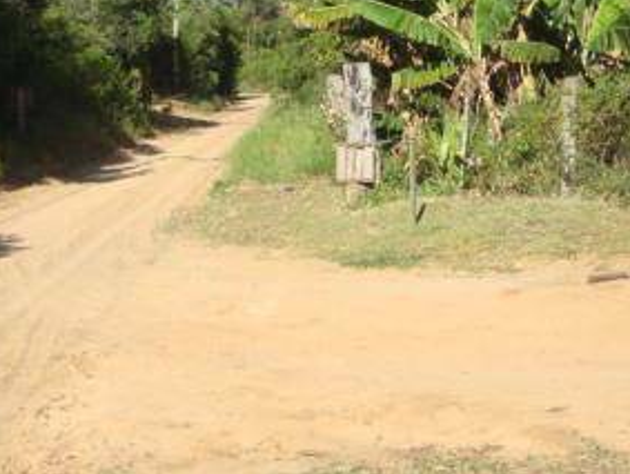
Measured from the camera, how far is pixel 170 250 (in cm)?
1254

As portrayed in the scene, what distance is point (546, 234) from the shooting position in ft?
36.4

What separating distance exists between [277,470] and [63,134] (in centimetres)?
1907

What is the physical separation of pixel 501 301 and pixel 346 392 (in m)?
2.79

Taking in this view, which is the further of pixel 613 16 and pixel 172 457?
pixel 613 16

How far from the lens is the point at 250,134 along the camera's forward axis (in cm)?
2648

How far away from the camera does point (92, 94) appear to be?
87.4 ft

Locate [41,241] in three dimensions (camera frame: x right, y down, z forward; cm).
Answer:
(-339, 5, 1316)

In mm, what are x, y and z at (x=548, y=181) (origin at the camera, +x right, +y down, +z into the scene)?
(2858, -686, 12943)

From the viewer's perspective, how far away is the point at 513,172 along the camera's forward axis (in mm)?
13328

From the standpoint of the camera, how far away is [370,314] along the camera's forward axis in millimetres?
9109

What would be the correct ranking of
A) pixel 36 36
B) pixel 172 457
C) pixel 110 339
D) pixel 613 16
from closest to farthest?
pixel 172 457
pixel 110 339
pixel 613 16
pixel 36 36

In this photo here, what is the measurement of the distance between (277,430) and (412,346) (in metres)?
2.03

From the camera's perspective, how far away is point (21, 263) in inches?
462

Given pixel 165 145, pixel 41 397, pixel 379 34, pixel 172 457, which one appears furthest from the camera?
pixel 165 145

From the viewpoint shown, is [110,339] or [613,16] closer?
[110,339]

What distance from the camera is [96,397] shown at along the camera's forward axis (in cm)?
708

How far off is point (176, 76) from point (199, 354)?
40180 millimetres

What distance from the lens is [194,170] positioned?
21695mm

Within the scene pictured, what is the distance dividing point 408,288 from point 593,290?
168 cm

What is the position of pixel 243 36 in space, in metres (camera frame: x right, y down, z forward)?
(-4.50, -12.63, 65.83)

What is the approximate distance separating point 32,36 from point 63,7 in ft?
21.6

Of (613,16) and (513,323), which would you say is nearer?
(513,323)
